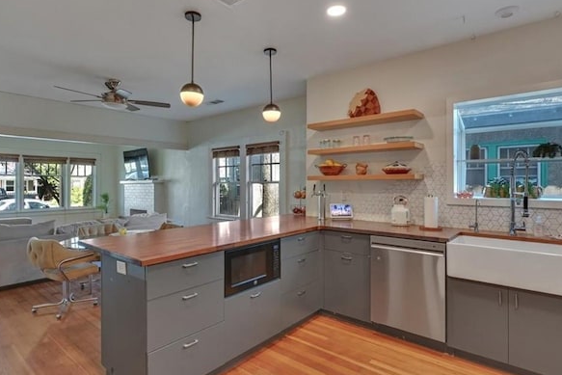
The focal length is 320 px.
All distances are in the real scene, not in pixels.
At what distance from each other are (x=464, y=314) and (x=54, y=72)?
501 cm

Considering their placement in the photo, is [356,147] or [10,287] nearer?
[356,147]

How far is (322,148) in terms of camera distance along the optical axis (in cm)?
386

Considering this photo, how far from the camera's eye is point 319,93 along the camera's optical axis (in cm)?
407

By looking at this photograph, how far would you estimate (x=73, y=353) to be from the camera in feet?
8.60

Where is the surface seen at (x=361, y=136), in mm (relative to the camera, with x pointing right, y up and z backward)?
(926, 592, -3718)

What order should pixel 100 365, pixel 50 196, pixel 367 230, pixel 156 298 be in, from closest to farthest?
pixel 156 298, pixel 100 365, pixel 367 230, pixel 50 196

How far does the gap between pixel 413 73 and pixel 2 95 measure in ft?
18.2

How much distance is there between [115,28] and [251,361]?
3.03m

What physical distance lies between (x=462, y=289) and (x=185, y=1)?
3.08 metres

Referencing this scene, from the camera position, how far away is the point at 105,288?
7.28ft

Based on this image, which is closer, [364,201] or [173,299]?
[173,299]

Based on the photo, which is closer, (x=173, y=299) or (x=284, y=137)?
(x=173, y=299)

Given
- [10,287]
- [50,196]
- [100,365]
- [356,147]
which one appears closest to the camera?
[100,365]

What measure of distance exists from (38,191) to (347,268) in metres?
8.23

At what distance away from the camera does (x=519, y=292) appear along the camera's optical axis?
2.32 m

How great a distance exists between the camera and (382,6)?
2.47 meters

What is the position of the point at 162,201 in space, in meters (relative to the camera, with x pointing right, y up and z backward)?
(-2.78, -0.34, -7.49)

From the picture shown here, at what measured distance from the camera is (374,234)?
116 inches

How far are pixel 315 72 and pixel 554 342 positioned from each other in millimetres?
3353

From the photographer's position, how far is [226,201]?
6.37 m

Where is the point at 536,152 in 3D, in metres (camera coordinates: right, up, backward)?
(2.21, 0.30, -2.79)

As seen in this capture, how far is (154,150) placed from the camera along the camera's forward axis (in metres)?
7.86
